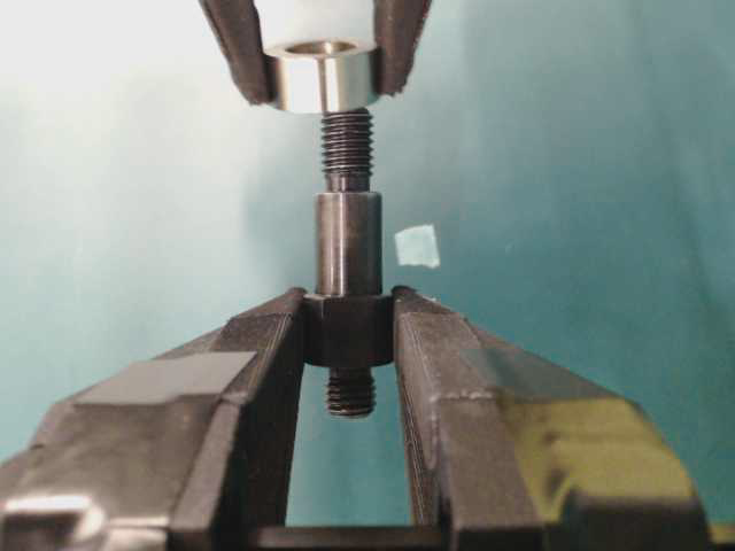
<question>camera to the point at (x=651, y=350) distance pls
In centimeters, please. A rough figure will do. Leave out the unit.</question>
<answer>19</answer>
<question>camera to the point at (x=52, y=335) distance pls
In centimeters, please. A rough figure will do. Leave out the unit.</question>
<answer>20</answer>
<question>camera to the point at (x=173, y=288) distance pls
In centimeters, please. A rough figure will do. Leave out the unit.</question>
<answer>20</answer>
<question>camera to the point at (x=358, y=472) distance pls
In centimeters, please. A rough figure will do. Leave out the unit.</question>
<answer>20</answer>
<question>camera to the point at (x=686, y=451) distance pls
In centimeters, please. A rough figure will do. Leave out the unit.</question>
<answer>18</answer>
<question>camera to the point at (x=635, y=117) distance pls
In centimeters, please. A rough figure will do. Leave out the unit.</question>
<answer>20</answer>
